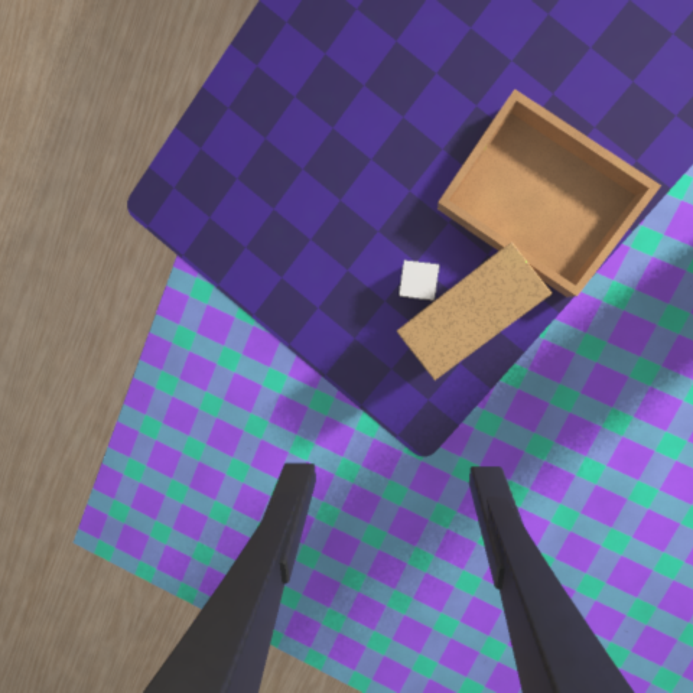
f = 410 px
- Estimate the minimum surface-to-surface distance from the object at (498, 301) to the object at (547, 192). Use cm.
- 0.4cm
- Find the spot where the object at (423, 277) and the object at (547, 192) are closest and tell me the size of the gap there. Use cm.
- 4.0cm
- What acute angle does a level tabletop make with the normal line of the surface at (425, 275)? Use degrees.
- 90°
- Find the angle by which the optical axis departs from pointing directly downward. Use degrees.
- 13°
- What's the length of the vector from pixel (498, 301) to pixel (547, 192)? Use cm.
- 12.0cm
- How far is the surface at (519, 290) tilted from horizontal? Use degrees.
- 0°
